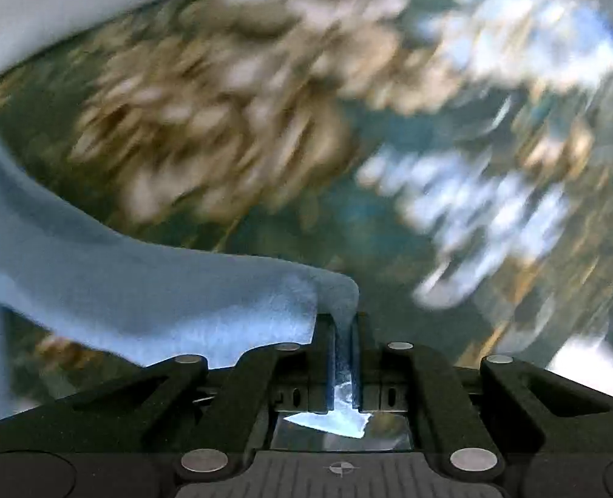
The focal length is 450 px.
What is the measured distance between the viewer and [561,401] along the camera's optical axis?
2.87 inches

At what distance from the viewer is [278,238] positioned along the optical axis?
275 mm

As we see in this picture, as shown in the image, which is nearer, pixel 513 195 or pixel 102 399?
pixel 102 399

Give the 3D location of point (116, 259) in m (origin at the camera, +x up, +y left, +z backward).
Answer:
(-0.007, 0.107, -0.241)

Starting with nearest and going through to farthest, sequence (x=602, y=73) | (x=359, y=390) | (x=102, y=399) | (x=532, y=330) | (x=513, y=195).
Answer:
(x=102, y=399) < (x=359, y=390) < (x=532, y=330) < (x=513, y=195) < (x=602, y=73)

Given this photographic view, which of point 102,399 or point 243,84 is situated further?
point 243,84

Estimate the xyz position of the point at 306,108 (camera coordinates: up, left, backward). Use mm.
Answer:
(100, 1, -315)

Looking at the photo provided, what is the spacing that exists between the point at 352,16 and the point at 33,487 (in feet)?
1.288

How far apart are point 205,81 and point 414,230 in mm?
202

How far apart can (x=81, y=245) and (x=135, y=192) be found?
0.069 metres

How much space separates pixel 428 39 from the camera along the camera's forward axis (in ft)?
1.094

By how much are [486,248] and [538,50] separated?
198mm

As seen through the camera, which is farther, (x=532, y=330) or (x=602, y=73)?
(x=602, y=73)

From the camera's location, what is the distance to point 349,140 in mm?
300

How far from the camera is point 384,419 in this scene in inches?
8.16

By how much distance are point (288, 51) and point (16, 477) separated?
35.1 cm

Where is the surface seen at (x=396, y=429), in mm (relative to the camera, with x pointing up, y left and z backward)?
(-87, -42, -203)

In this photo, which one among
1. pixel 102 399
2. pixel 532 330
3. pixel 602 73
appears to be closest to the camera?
pixel 102 399

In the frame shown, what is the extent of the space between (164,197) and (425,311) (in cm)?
18.3

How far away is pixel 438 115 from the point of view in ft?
0.988

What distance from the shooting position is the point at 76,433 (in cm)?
6.2

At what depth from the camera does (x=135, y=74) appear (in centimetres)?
35.2

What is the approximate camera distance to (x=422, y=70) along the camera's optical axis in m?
0.321
